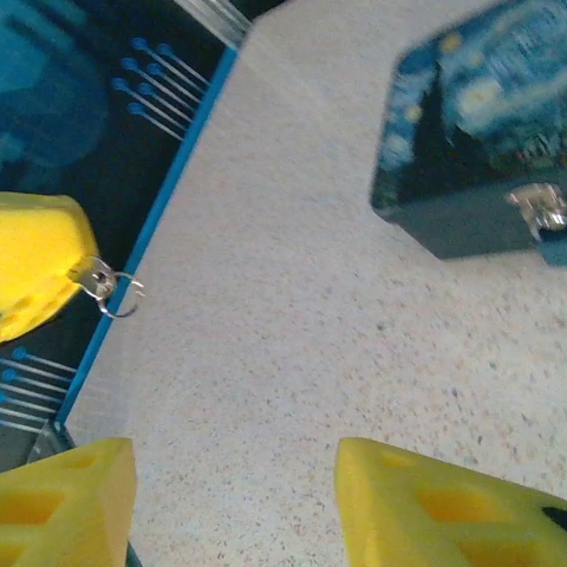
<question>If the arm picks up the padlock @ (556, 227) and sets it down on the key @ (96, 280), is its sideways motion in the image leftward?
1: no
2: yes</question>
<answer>2: yes</answer>
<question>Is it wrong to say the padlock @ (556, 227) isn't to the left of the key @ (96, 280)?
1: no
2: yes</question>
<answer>1: no</answer>
